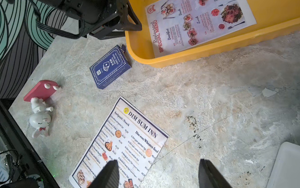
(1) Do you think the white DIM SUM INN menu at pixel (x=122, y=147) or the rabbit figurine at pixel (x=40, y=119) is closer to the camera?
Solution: The white DIM SUM INN menu
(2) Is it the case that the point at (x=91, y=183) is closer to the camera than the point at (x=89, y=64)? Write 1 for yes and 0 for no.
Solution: 1
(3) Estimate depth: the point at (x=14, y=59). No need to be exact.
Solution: 19 in
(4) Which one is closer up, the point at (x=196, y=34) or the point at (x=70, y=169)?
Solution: The point at (x=196, y=34)
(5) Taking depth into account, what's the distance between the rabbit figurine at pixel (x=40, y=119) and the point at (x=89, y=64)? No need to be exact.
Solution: 7 in
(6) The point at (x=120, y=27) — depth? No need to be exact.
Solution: 10 in
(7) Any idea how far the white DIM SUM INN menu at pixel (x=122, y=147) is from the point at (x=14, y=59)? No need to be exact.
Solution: 18 in
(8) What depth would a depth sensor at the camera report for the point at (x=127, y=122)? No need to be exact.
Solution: 13 in
